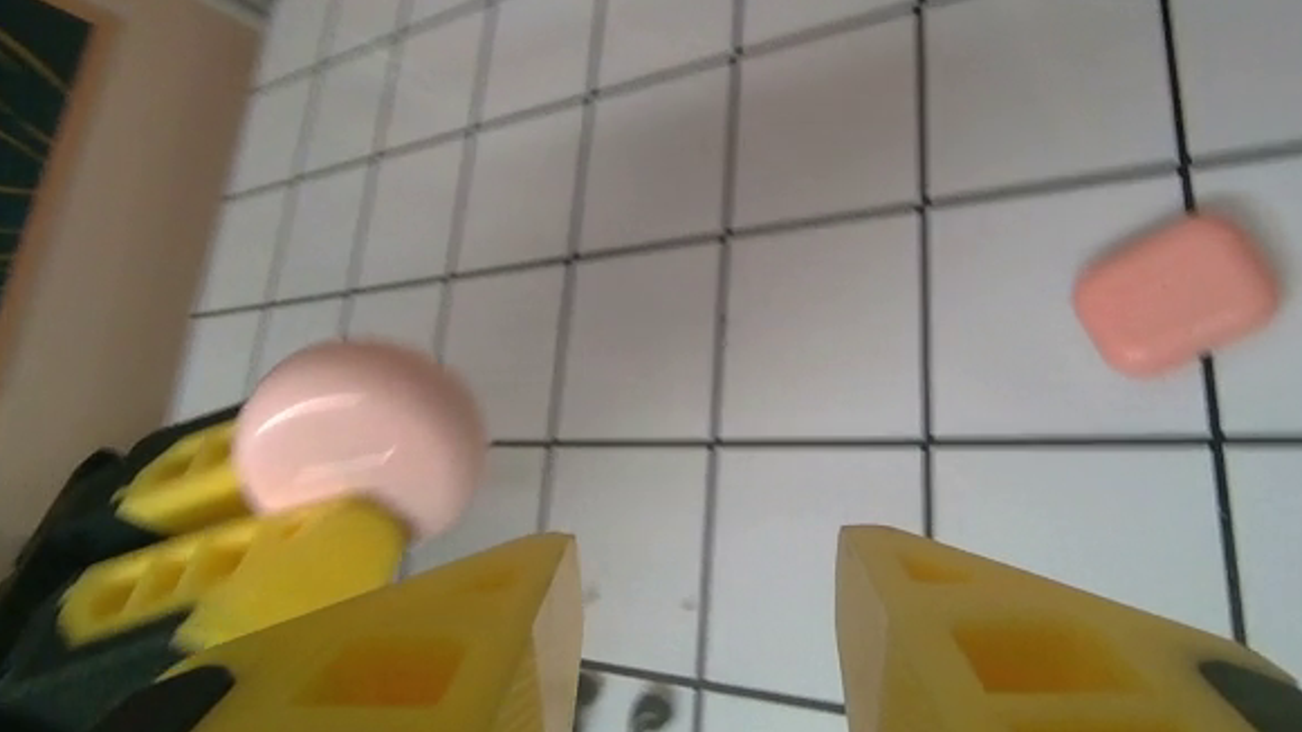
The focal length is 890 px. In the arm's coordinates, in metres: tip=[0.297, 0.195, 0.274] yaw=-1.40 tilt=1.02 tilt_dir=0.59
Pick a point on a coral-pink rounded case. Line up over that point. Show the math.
Coral-pink rounded case: pixel (1177, 290)
Going straight down, the gripper lands at: (1152, 619)
Gap right in the image ≈ 0.033 m
Gap up in the image ≈ 0.101 m
Image right, in the arm's axes = (cos(yaw), sin(yaw)) = (cos(-1.40), sin(-1.40)) = (0.170, -0.985)
Image up, in the arm's axes = (-sin(yaw), cos(yaw)) = (0.985, 0.170)
Move = gap right × image right + gap up × image up = 0.033 × (0.170, -0.985) + 0.101 × (0.985, 0.170) = (0.105, -0.015) m
Goal = tip + move = (0.297, 0.195) + (0.105, -0.015) = (0.402, 0.180) m
Distance to move = √(0.105² + (-0.015)²) = 0.106 m
Already lined up (within 0.02 m)? 0.106 ≥ 0.02, so no
